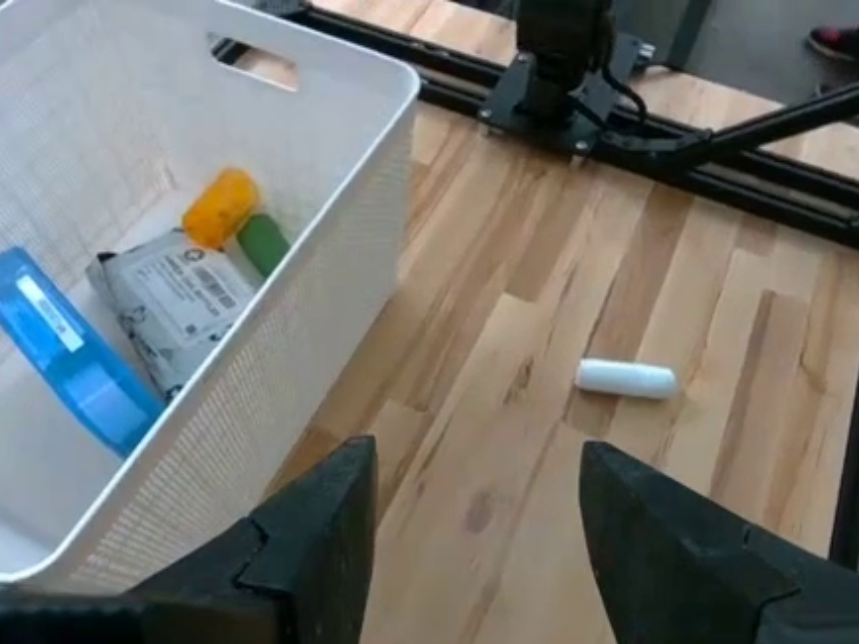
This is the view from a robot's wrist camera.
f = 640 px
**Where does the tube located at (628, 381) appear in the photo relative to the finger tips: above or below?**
above

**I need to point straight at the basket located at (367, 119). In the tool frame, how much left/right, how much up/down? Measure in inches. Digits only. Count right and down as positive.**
(-2.2, -2.4)

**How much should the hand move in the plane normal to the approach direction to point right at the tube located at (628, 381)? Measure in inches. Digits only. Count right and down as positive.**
(6.0, 5.6)

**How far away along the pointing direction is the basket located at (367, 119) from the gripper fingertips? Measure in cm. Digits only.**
39.2

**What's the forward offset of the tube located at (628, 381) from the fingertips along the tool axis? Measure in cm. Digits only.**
39.8

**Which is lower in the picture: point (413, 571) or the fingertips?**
point (413, 571)

